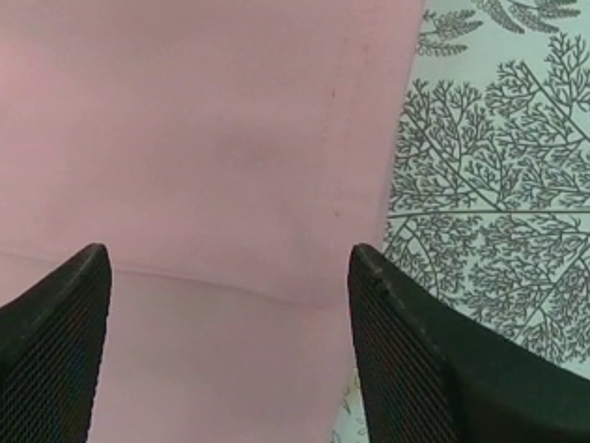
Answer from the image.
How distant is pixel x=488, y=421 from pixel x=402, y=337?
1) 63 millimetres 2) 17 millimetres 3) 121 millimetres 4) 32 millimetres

4

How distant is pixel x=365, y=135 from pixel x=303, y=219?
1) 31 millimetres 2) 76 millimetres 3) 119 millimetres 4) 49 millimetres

1

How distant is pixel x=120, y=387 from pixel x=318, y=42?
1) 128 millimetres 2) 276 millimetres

1

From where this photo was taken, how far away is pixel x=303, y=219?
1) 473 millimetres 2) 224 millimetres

2

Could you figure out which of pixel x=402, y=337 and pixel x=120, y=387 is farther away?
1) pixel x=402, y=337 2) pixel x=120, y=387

2

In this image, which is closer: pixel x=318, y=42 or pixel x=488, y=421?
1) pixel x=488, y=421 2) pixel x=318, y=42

1

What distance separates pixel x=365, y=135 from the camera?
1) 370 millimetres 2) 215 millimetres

2

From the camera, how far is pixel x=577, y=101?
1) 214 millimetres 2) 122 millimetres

1

